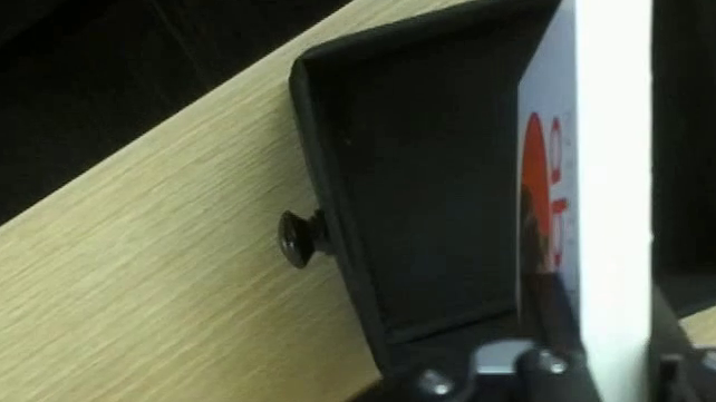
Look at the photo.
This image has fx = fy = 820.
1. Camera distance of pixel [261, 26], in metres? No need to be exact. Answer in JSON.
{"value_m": 1.14}
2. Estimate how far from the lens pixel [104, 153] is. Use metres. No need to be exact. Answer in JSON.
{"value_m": 1.16}
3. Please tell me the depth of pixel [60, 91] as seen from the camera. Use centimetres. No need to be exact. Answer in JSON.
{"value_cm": 115}
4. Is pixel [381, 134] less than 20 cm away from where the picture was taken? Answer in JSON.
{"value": false}
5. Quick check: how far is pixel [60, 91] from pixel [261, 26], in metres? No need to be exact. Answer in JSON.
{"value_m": 0.28}
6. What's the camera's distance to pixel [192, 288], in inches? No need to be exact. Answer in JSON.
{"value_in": 15}
